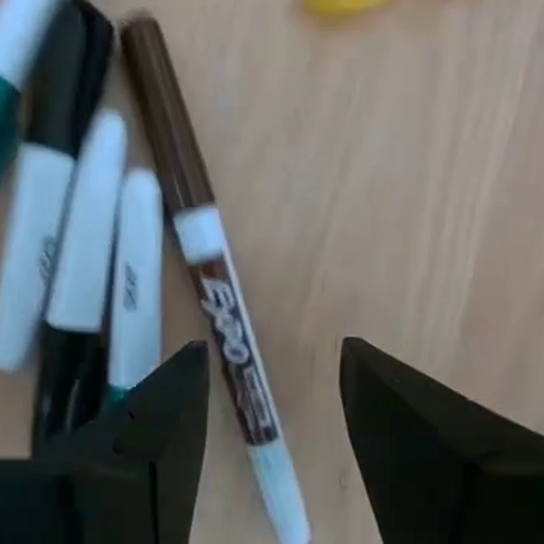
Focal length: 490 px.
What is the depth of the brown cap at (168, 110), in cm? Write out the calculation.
Physical span ~ 1.0 cm
Endpoints: (142, 118), (185, 106)
Span in the image = sqrt((185 - 142)**2 + (118 - 106)**2) = 45 px
Distance from the camera = focal length * physical span / span in the image = 490 * 1.0 / 45 = 10.9 cm
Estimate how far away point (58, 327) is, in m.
0.111
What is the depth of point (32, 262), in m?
0.111
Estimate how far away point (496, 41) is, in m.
0.141
